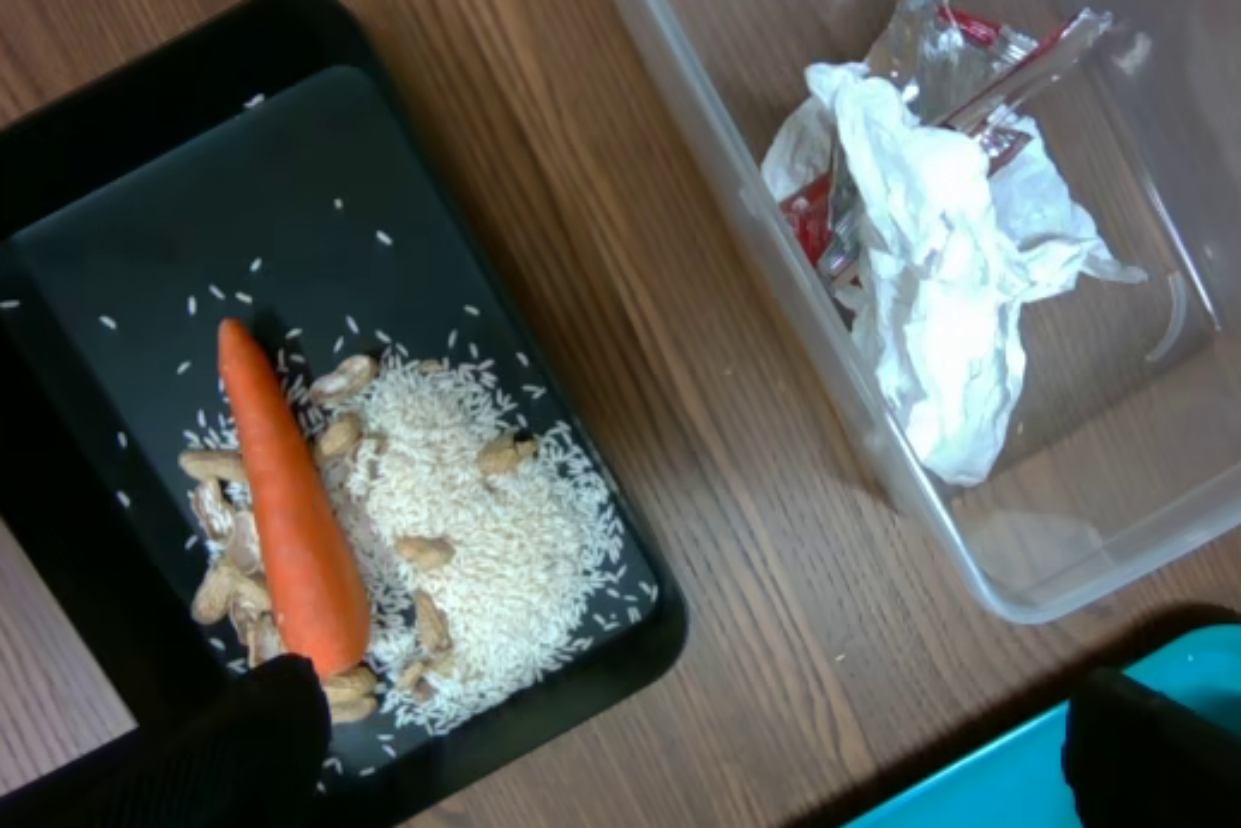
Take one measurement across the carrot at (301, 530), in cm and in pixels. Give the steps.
True size ≈ 12.6 cm
Endpoints: (255, 342), (337, 673)
Size in the image = √((337 - 255)² + (673 - 342)²) = 341 px
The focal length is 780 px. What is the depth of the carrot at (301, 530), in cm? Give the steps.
Distance = focal length × true size / size in the image = 780 × 12.6 / 341 = 28.8 cm
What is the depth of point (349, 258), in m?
0.298
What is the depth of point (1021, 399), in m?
0.324
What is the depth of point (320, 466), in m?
0.296
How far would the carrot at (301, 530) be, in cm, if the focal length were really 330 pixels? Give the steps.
Distance = focal length × true size / size in the image = 330 × 12.6 / 341 = 12.2 cm
